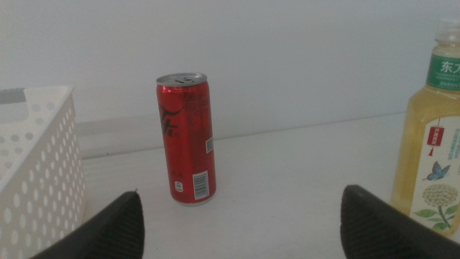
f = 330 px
- How much more must the gripper move forward for its fingers to be level with the can at pixel (186, 140)?
- approx. 20.8 cm
- How far do the fingertips need to slide left or right to match up with the dustbin at pixel (36, 173)?
- 13.9 cm to the left
- how much distance between gripper fingers and the tea bottle at pixel (431, 137)
- approx. 23.7 cm
- Question for the scene: gripper goes 22 cm ahead in its facing direction — is the dustbin at pixel (36, 173) still beyond it? Write 1 for yes and 0 for no.
- 0
- gripper to the can at pixel (186, 140): go left or go right?
- left
